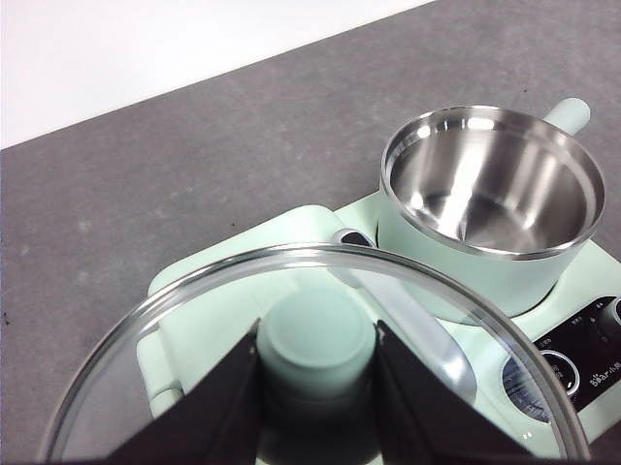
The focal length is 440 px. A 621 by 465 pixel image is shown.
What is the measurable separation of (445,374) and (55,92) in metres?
0.59

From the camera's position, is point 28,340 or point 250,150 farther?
point 250,150

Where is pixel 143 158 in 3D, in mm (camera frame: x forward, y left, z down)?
(562, 222, -95)

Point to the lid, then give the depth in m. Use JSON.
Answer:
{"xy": [310, 321], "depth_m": 0.100}

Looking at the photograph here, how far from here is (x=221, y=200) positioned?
1.684 feet

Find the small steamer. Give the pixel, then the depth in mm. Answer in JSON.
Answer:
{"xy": [490, 207], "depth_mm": 404}

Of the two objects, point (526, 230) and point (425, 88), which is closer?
point (526, 230)

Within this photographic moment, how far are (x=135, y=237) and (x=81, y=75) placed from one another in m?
0.26

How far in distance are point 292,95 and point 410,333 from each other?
0.47 meters

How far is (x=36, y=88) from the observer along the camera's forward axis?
0.56m

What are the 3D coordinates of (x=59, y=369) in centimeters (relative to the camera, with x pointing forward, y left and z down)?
(38.8, 22.6, 12.0)

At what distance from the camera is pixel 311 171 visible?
0.54 metres

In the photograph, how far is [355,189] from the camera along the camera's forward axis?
51.7cm

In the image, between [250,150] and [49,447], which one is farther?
[250,150]

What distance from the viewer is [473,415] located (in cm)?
7.7

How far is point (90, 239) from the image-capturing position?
480mm

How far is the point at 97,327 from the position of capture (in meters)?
0.41

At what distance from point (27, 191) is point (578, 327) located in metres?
0.59

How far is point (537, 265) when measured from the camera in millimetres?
290
